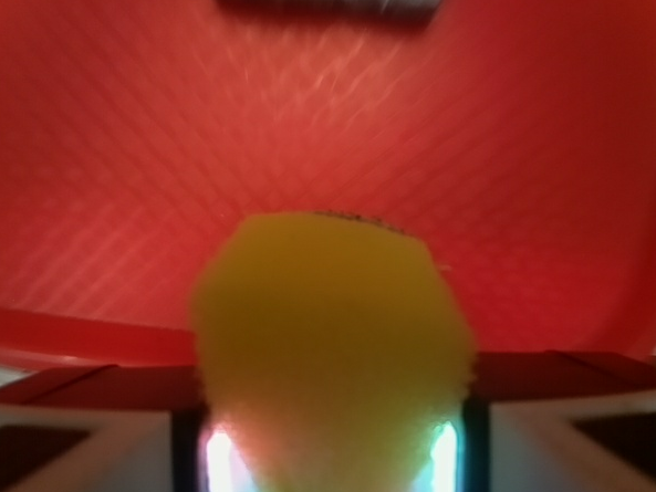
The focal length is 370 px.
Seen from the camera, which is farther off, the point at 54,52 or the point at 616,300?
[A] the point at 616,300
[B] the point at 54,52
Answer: [A] the point at 616,300
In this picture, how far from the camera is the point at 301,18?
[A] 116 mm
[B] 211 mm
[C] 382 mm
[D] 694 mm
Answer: [A] 116 mm
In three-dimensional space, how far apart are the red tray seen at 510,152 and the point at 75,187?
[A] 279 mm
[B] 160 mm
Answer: [B] 160 mm
